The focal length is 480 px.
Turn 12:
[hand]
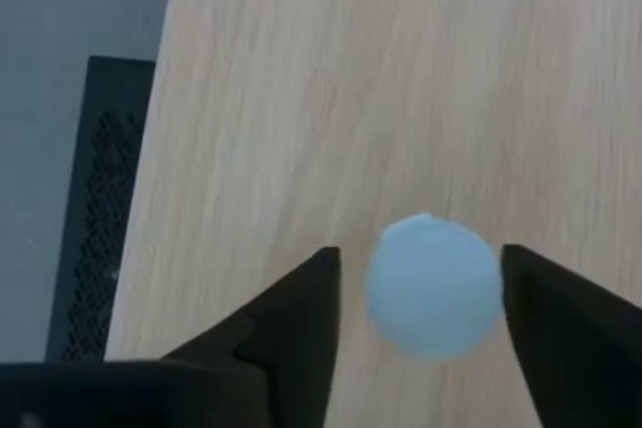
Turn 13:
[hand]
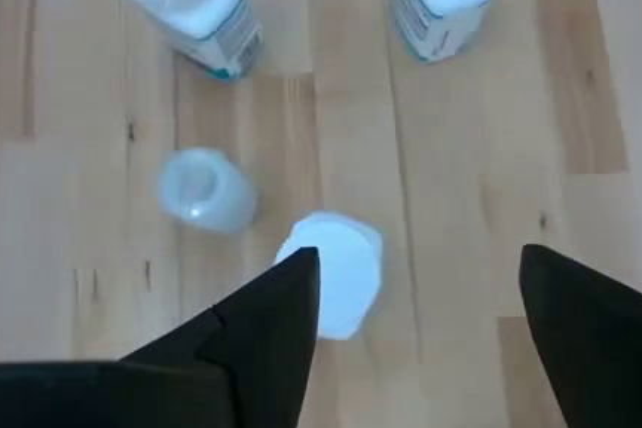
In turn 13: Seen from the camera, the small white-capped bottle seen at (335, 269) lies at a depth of 176 millimetres.
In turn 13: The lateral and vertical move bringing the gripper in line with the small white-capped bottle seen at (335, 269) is 25 millimetres to the left and 34 millimetres down.
